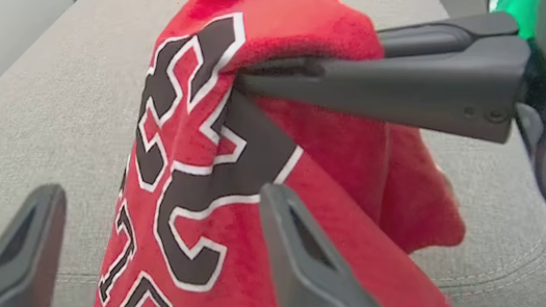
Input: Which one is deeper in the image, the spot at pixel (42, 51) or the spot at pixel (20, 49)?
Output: the spot at pixel (20, 49)
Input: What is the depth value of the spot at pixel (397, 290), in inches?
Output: 7.3 inches
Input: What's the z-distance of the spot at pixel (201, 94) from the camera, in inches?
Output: 6.4 inches
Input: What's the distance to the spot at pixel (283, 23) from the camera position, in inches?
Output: 6.4 inches
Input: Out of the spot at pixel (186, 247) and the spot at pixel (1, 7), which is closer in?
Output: the spot at pixel (186, 247)
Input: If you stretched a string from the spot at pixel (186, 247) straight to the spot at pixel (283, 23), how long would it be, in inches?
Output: 3.2 inches
